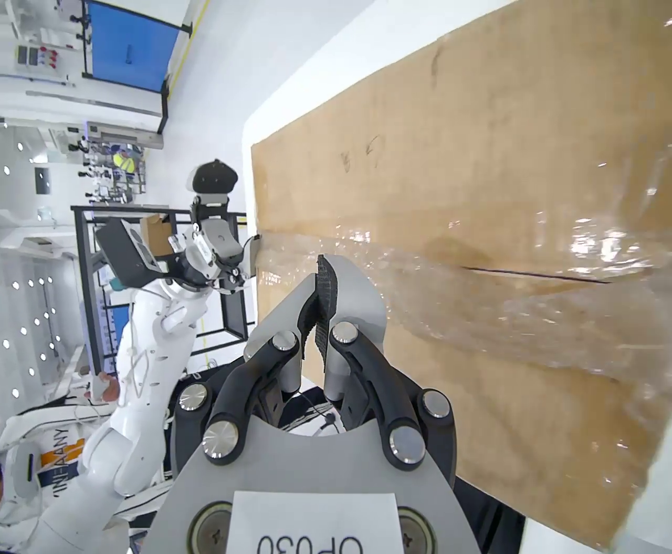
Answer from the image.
Relative to the camera, point (x=507, y=135) is deeper than point (x=277, y=399) by 3.2 cm.
The Euclidean distance from point (x=507, y=135) to point (x=177, y=135) measures 398.4 cm.
Taking depth into account, point (x=136, y=99) and point (x=85, y=449) are 424.3 cm apart.
Point (x=223, y=124) and point (x=90, y=490) differ in depth, and the closer of them is point (x=90, y=490).
The camera sees point (x=136, y=99) at a depth of 311.9 cm.
